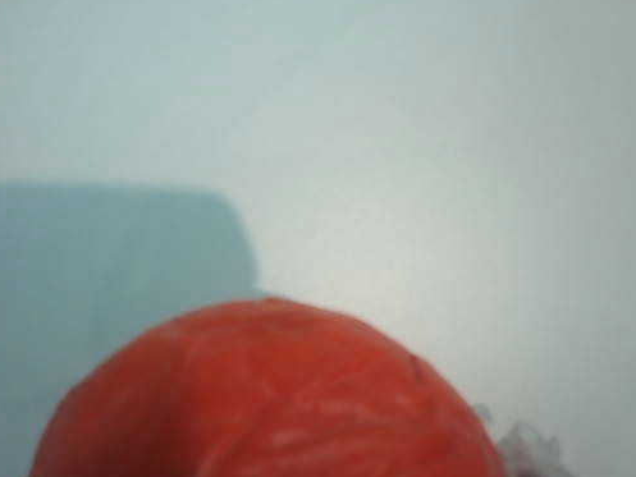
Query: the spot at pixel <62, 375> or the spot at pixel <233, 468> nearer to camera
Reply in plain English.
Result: Of the spot at pixel <233, 468> and the spot at pixel <62, 375>, the one nearer the lens is the spot at pixel <233, 468>.
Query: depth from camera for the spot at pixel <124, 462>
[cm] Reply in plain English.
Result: In this image, the depth of the spot at pixel <124, 462> is roughly 7.0cm.
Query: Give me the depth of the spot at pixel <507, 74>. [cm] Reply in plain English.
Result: From the viewpoint of this photo, the spot at pixel <507, 74> is 13.8cm away.
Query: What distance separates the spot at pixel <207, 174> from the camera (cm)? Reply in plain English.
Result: From the viewpoint of this photo, the spot at pixel <207, 174> is 13.1cm away.
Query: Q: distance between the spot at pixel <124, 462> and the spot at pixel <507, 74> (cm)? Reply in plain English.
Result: As the crow flies, the spot at pixel <124, 462> to the spot at pixel <507, 74> is 11.7cm.
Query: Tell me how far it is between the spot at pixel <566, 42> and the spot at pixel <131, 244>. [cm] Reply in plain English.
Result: Between the spot at pixel <566, 42> and the spot at pixel <131, 244>, the distance is 11.2cm.
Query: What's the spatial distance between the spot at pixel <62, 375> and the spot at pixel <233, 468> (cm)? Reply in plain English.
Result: The estimated distance from the spot at pixel <233, 468> to the spot at pixel <62, 375> is 7.3cm.
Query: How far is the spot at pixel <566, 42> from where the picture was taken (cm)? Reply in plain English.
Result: Relative to the camera, the spot at pixel <566, 42> sits at a depth of 14.0cm.
